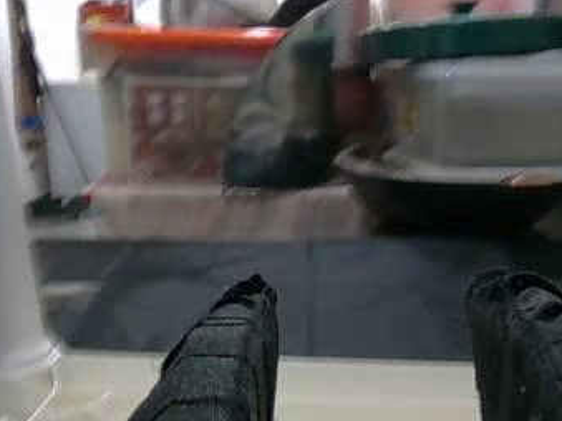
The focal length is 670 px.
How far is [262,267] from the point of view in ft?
2.645

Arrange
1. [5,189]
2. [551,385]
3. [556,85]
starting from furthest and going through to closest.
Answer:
[556,85]
[5,189]
[551,385]

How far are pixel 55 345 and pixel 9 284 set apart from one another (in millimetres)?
64

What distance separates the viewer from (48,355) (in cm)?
50.0

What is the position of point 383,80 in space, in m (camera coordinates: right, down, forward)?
(0.166, -0.208, 1.077)

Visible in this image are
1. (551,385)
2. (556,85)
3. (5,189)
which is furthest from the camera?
(556,85)

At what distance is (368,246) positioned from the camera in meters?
0.870

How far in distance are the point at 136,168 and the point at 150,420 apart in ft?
4.083

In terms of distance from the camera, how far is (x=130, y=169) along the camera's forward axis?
1289 millimetres

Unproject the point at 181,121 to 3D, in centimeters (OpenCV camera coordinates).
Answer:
(-17.8, -16.3, 125.6)

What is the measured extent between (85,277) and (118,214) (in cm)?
48.6

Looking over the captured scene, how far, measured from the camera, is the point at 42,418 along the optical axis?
0.431 m

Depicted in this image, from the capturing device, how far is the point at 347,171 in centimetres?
100.8

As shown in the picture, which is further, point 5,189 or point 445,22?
point 445,22

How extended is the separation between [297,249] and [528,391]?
0.791 m

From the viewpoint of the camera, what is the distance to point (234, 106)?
125.1 centimetres

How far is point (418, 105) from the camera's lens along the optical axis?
94.7 centimetres

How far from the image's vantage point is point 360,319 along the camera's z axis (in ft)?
2.179

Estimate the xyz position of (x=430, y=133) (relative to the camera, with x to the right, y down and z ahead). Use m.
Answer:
(0.204, -0.106, 0.915)

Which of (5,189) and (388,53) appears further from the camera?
(388,53)
